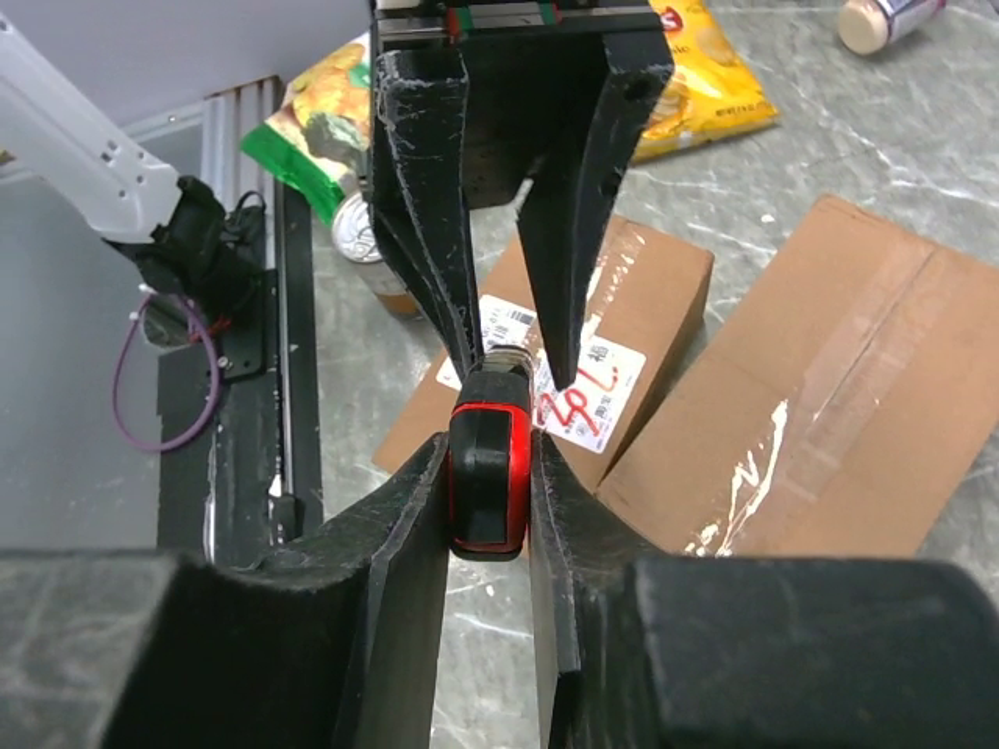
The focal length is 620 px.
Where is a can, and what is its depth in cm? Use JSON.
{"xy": [355, 242], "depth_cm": 49.0}
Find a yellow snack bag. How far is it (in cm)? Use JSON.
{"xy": [712, 100], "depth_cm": 56.3}
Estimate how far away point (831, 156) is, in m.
0.56
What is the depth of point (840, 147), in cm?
55.9
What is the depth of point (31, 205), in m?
0.74
